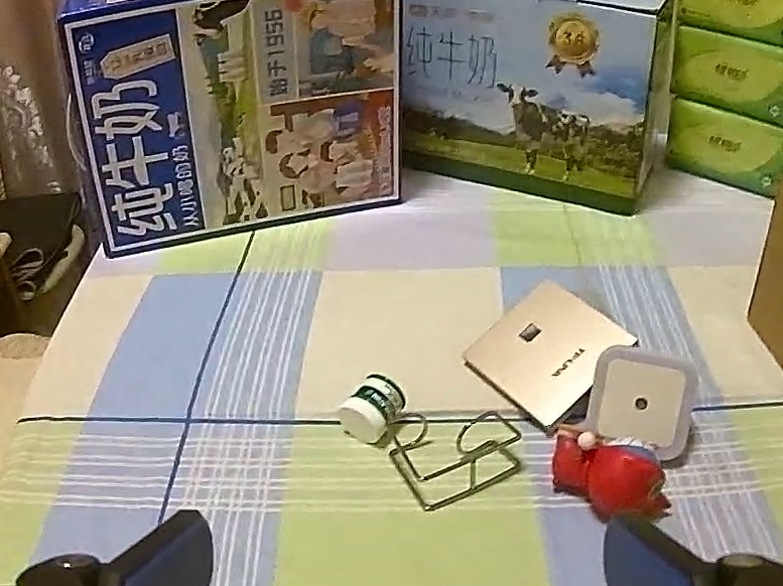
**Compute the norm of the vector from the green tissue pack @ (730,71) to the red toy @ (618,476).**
Approximately 48.0 cm.

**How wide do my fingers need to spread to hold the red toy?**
Approximately 4.3 cm.

